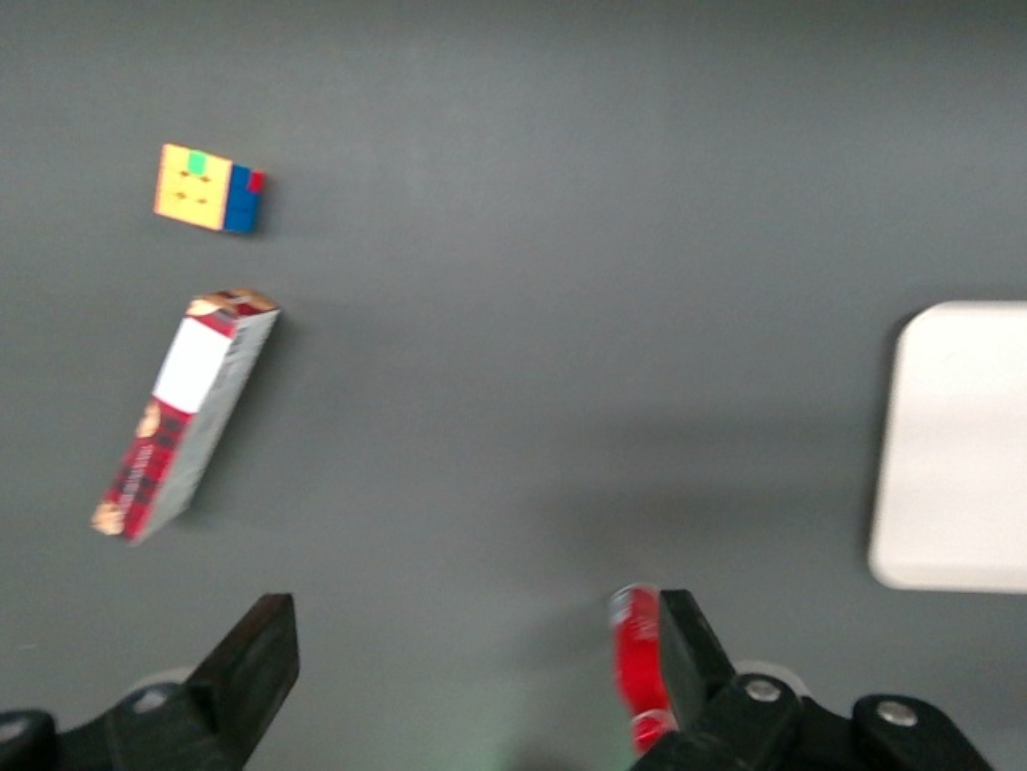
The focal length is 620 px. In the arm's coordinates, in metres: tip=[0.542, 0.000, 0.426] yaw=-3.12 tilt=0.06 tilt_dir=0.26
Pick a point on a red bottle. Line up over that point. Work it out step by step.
Red bottle: pixel (641, 673)
Spot straight below the gripper: (529, 368)
Offset right in the picture ~ 0.088 m
Offset up in the picture ~ -0.222 m
Picture right, in the arm's axes = (cos(yaw), sin(yaw)) = (cos(-3.12), sin(-3.12)) = (-1.000, -0.022)
Picture up, in the arm's axes = (-sin(yaw), cos(yaw)) = (0.022, -1.000)
Move = offset right * picture right + offset up * picture up = 0.088 * (-1.000, -0.022) + (-0.222) * (0.022, -1.000) = (-0.093, 0.220) m
Goal = tip + move = (0.542, 0.000) + (-0.093, 0.220) = (0.449, 0.220) m
Length of the move = sqrt((-0.093)**2 + 0.220**2) = 0.239 m
Lined up before the move (within 0.02 m)? 0.239 >= 0.02, so no
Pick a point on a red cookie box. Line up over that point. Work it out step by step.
Red cookie box: pixel (185, 413)
Spot straight below the gripper: (529, 368)
Offset right in the picture ~ -0.286 m
Offset up in the picture ~ -0.024 m
Picture right, in the arm's axes = (cos(yaw), sin(yaw)) = (cos(-3.12), sin(-3.12)) = (-1.000, -0.022)
Picture up, in the arm's axes = (-sin(yaw), cos(yaw)) = (0.022, -1.000)
Move = offset right * picture right + offset up * picture up = -0.286 * (-1.000, -0.022) + (-0.024) * (0.022, -1.000) = (0.285, 0.030) m
Goal = tip + move = (0.542, 0.000) + (0.285, 0.030) = (0.827, 0.030) m
Length of the move = sqrt(0.285**2 + 0.030**2) = 0.287 m
Lined up before the move (within 0.02 m)? 0.287 >= 0.02, so no
